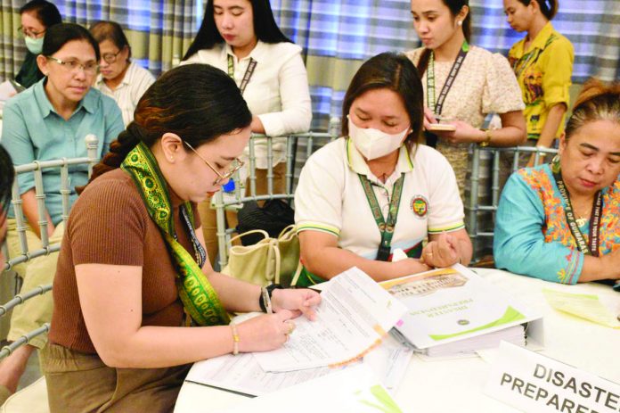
The estimated depth of the woman wearing white face mask seen at (x=379, y=185) from the camera is 2.57 m.
Out of the green embroidered scarf seen at (x=163, y=218) and the green lanyard seen at (x=379, y=215), the one further from the camera is the green lanyard.
The camera is separated from the printed form seen at (x=338, y=326) by 2.01 m.
Looking through the camera, the woman wearing eyeglasses seen at (x=119, y=69) is about 4.04 m away.
The straight-line distance between the printed form seen at (x=338, y=326) and the green embroidered scarf seen at (x=163, y=218) is 0.46 m.
In this image, the surface at (x=309, y=33) is behind the surface at (x=219, y=26) by roughly 0.85 m.
The surface at (x=289, y=273) appears at a camera distance of 2.68 m.
